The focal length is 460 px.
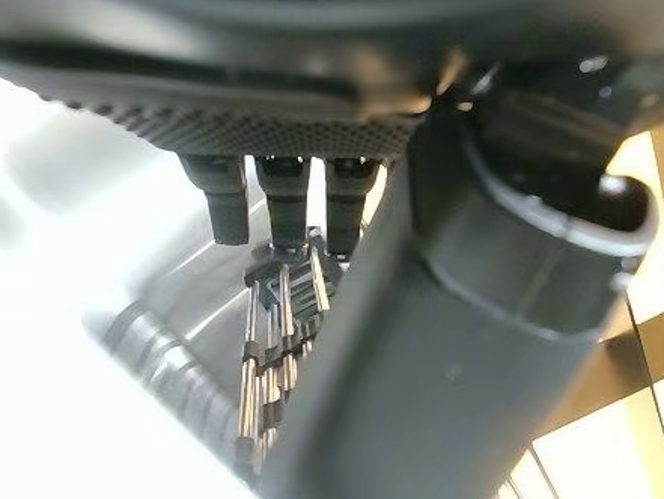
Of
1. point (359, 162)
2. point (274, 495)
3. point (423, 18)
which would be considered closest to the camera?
point (423, 18)

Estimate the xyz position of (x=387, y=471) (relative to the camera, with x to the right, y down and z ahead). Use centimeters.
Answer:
(0.8, 3.3, 6.5)

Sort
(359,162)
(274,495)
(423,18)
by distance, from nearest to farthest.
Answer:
(423,18)
(274,495)
(359,162)

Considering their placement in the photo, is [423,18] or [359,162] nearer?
[423,18]

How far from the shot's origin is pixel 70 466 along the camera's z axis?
7.6cm

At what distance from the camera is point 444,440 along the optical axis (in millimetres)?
62

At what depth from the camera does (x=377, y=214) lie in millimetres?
62

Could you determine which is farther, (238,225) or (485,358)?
(238,225)

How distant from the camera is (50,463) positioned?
0.074m

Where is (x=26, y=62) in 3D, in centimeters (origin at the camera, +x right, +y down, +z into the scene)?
(-3.6, -2.2, 5.7)

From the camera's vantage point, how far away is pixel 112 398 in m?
0.088

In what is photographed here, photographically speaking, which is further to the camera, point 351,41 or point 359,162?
point 359,162

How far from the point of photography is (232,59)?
55mm

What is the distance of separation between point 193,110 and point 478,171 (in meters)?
0.042

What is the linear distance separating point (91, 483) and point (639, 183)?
0.092 metres

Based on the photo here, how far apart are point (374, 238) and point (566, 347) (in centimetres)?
2.7

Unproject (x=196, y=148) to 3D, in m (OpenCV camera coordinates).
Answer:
(-0.026, -0.019, 0.089)

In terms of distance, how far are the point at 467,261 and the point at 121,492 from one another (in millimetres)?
69

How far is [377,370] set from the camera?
60 mm

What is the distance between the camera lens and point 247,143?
0.284 feet

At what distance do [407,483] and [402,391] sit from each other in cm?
1.7

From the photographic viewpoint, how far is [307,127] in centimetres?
7.9
